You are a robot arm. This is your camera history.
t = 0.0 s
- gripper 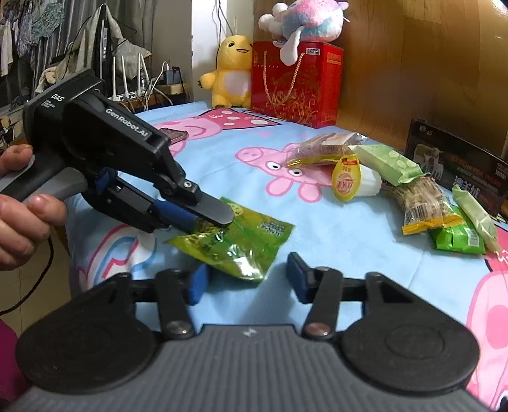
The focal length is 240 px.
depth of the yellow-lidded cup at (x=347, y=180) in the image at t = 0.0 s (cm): 20.7
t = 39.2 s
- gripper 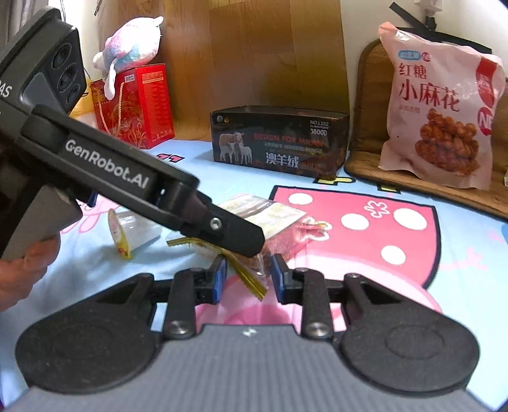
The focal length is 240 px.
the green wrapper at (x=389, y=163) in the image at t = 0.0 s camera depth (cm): 20.4
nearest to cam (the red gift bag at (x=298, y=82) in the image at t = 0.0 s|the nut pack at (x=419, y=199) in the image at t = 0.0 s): nut pack
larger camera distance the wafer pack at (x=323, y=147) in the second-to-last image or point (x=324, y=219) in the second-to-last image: wafer pack at (x=323, y=147) in the second-to-last image
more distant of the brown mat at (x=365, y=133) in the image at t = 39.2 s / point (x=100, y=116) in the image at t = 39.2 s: point (x=100, y=116) in the image at t = 39.2 s
